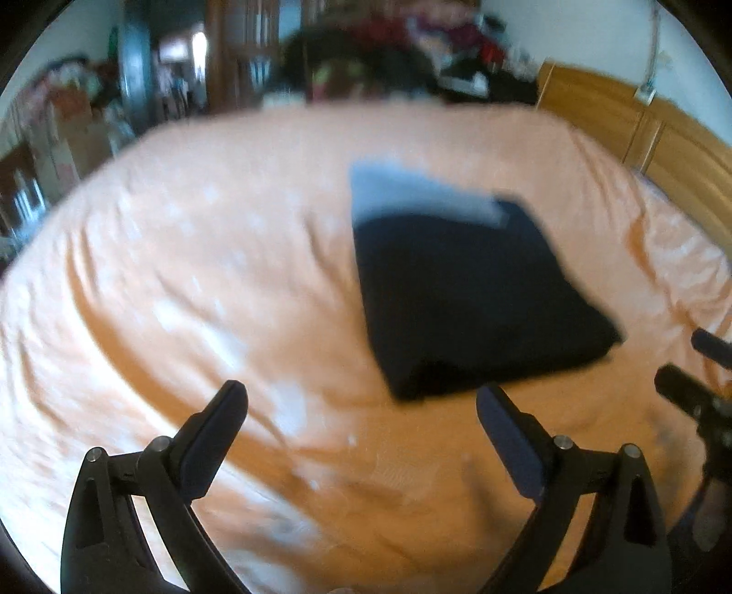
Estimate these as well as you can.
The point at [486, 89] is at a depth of 38.9 inches.
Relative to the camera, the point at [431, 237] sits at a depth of 11.1 inches.
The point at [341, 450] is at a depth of 6.5 inches.
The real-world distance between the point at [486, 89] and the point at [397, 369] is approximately 57.3 inches.
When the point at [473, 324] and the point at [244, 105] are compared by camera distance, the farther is the point at [244, 105].
